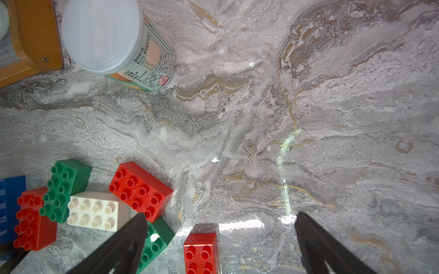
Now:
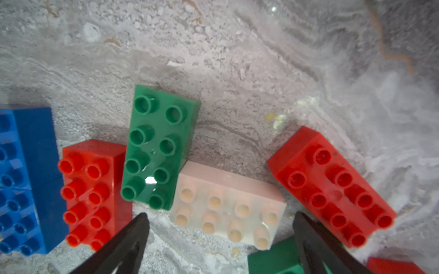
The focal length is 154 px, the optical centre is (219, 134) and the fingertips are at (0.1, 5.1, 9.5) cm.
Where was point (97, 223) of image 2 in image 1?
[29, 231]
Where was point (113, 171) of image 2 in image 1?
[41, 202]
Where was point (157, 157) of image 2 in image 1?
[58, 191]
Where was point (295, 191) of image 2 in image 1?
[114, 194]
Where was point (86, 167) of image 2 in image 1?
[28, 200]
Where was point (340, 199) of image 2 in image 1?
[136, 193]
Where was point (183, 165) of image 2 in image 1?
[75, 193]
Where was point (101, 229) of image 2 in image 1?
[30, 235]
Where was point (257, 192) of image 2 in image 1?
[102, 198]
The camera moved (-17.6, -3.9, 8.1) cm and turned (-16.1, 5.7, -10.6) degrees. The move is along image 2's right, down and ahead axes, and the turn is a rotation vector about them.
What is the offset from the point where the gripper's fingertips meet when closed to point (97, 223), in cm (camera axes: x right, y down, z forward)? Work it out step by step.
Match in image 1: (29, 231)
Lens distortion: small
Corrected for the turn = (29, 231) rotated by (16.1, -5.7, 10.6) degrees = (-3, 150)
Parallax in x = -3 - 97 = -100 px
Pixels from centre = -3 - 219 = -222 px
Depth = (focal length × move right - pixels from centre × move ahead) / parallax = (154 × (-17.6) - (-222) × 8.1) / (-100) = (-2710.4 - (-1798.2)) / (-100) = -912.2 / (-100) = 9.1 cm
Right of the camera ≈ -7.3 cm
Down from the camera ≈ 4.9 cm
From the fingertips = (right, down, depth) - fingertips = (-7.3, 4.9, 9.1) - (0.1, 5.1, 9.5) = (-7.4, -0.2, -0.4) cm
Between the fingers? no
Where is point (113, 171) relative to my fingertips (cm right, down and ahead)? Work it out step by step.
Match in image 1: (41, 202)
Lens distortion: small
Corrected for the turn = (41, 202) rotated by (16.1, -5.7, 10.6) degrees = (6, 124)
Parallax in x = 6 - 113 = -107 px
Pixels from centre = 6 - 219 = -213 px
Depth = (focal length × move right - pixels from centre × move ahead) / parallax = (154 × (-17.6) - (-213) × 8.1) / (-107) = (-2710.4 - (-1725.3)) / (-107) = -985.1 / (-107) = 9.2 cm
Right of the camera = (x - centre x) × depth / focal length = (113 - 219) × 9.2 / 154 = -6.3 cm
Down from the camera = (y - centre y) × depth / focal length = (171 - 134) × 9.2 / 154 = 2.2 cm
From the fingertips = (right, down, depth) - fingertips = (-6.3, 2.2, 9.2) - (0.1, 5.1, 9.5) = (-6.4, -2.9, -0.3) cm
Between the fingers? no
